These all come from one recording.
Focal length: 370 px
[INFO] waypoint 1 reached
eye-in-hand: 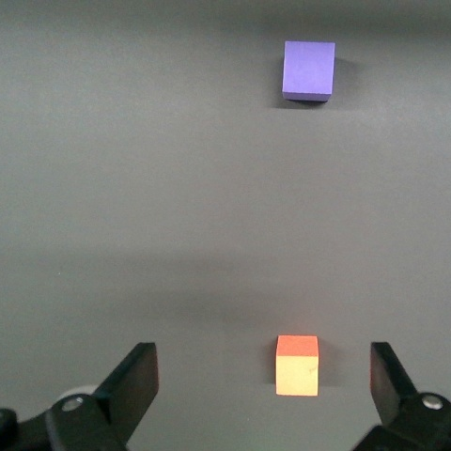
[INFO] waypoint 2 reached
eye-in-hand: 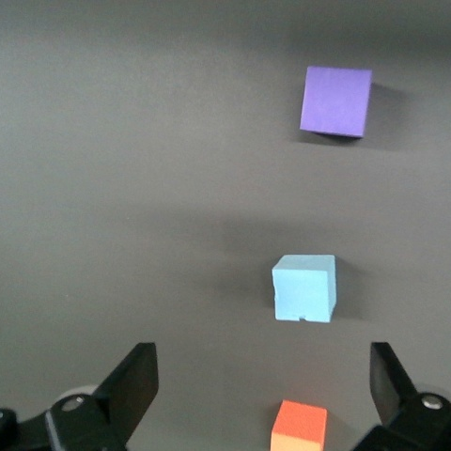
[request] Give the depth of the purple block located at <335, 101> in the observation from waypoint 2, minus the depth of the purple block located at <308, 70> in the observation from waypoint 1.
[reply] -93 mm
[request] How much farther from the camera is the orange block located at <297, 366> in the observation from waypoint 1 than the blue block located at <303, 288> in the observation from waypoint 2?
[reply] 127 mm
